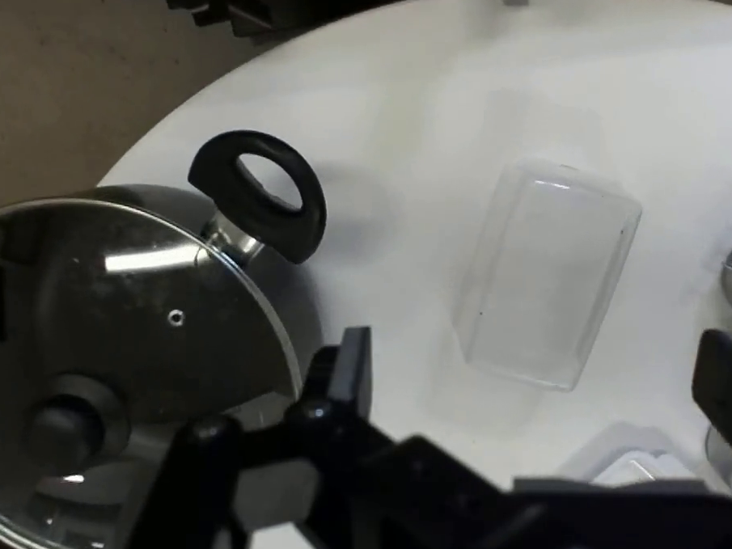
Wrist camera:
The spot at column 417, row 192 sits 430 mm from the camera.
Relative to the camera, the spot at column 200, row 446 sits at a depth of 105 mm.
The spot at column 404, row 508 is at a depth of 85 mm.
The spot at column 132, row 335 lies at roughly 415 mm from the camera.
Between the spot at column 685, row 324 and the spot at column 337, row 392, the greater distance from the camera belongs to the spot at column 685, row 324.
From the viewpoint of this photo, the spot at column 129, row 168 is 461 mm away.
